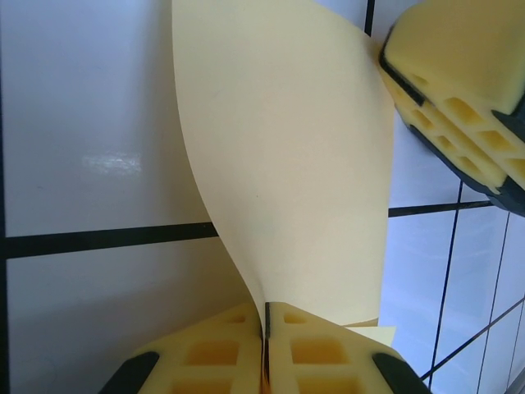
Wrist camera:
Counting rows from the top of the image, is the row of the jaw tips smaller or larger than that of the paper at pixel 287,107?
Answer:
larger
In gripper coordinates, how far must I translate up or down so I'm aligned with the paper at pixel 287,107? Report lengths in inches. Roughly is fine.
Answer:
up by 2
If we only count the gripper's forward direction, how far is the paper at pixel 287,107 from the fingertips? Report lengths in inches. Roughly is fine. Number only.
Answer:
1
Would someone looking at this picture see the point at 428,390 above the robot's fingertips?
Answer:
no
